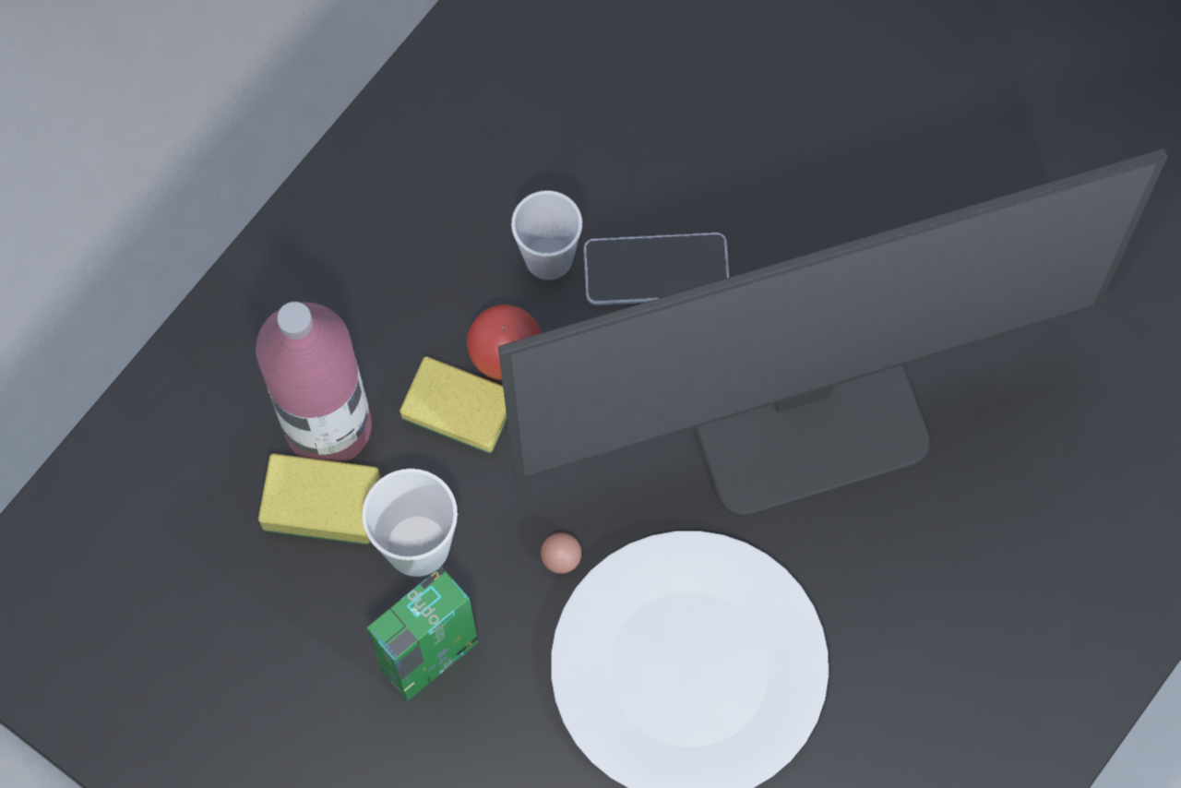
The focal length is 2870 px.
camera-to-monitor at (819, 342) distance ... 2.7 m
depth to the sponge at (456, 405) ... 2.9 m
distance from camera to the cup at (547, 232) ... 2.9 m
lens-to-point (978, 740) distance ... 2.8 m
